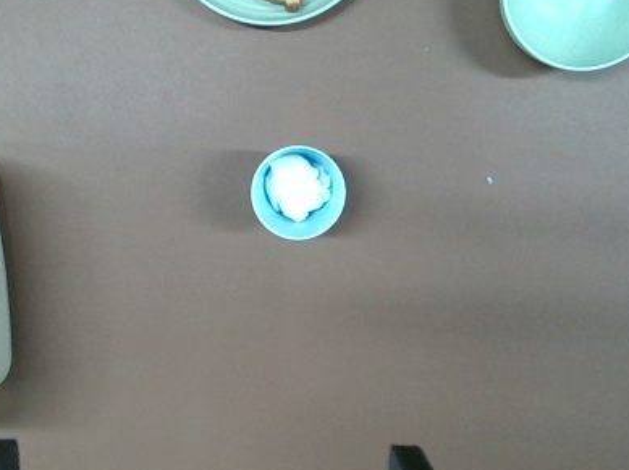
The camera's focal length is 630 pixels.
How far is the spot at pixel (369, 126) from where the picture was taken (metres)? Number only. Answer: 0.591
Are the camera and the spot at pixel (351, 223) separated by more than 0.5 m? (yes/no) Answer: yes
How much is the distance from the spot at pixel (219, 159) to the spot at pixel (369, 126) (metres)? Number only. Answer: 0.143
